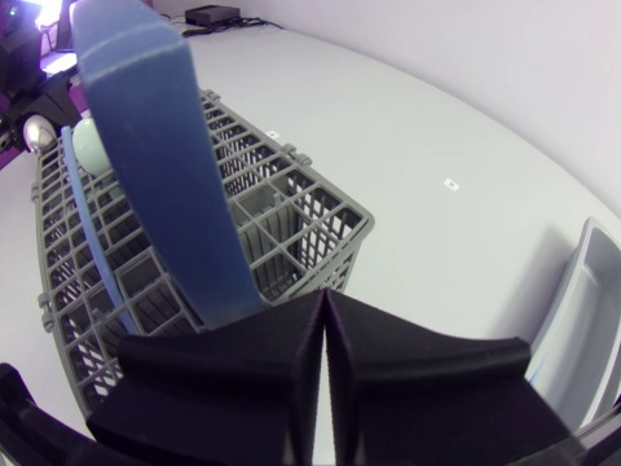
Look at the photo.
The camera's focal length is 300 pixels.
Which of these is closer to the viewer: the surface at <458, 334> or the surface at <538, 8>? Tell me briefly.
The surface at <458, 334>, it seems.
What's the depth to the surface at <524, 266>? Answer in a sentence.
The camera is 0.254 m from the surface at <524, 266>.
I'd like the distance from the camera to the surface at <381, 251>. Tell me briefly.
Somewhere near 0.262 m.
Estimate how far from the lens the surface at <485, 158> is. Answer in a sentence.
It's about 0.364 m away.
